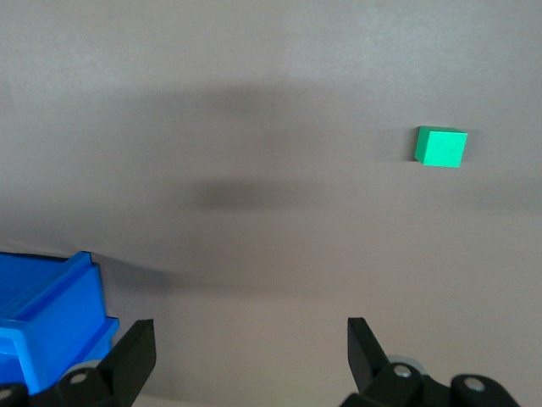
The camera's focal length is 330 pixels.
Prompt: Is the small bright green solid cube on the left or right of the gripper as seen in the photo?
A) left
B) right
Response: B) right

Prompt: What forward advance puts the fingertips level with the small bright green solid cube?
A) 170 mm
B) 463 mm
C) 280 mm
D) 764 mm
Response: A) 170 mm

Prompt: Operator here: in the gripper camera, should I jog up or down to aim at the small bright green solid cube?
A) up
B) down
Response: A) up

